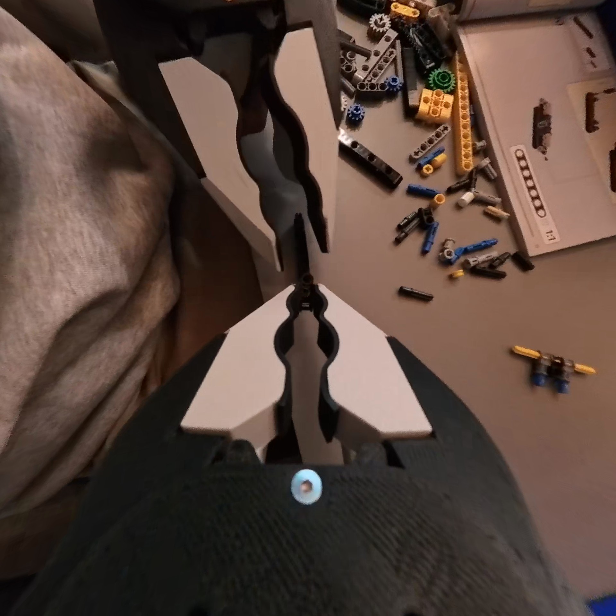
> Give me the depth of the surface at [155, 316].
About 17.0 centimeters.
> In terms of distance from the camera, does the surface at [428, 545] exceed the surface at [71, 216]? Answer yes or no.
no
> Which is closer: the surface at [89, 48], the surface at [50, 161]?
That would be the surface at [50, 161].
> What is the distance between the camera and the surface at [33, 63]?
Roughly 12.9 centimeters from the viewpoint.
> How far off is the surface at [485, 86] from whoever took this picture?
19.8 centimeters from the camera.
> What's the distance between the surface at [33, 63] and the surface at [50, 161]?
~5.6 centimeters
